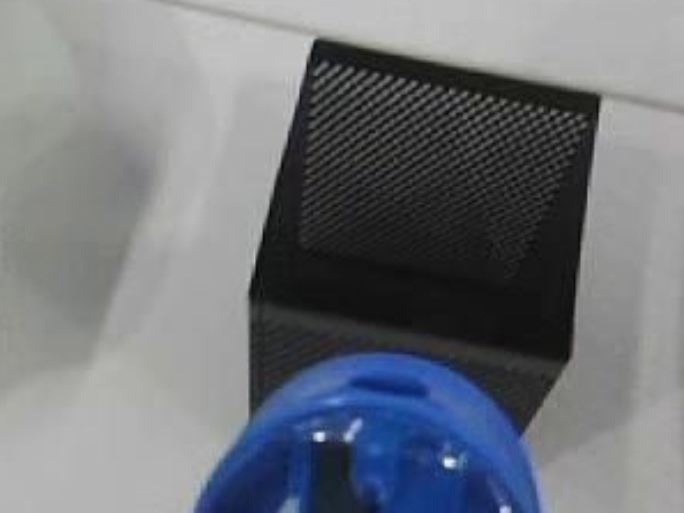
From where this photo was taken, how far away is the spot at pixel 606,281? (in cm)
About 37.3 cm.
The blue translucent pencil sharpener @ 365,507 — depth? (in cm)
About 10.7 cm.
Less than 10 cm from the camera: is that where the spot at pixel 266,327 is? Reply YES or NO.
NO.
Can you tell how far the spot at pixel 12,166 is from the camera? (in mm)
About 381 mm.
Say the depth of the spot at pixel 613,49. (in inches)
About 16.5 in.
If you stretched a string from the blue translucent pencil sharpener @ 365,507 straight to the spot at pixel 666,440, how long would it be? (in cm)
About 26.2 cm.
